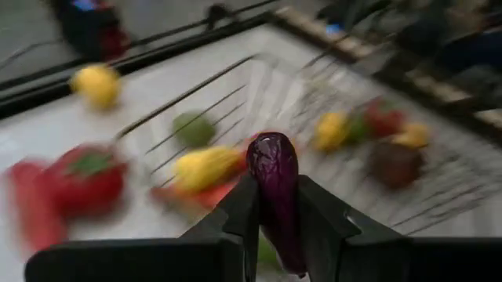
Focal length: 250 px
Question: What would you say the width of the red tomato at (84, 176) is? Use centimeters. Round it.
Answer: about 8 cm

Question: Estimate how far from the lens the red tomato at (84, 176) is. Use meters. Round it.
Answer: about 0.23 m

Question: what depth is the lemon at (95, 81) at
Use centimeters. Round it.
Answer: about 34 cm

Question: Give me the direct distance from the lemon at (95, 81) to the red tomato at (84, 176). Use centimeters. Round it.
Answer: about 17 cm

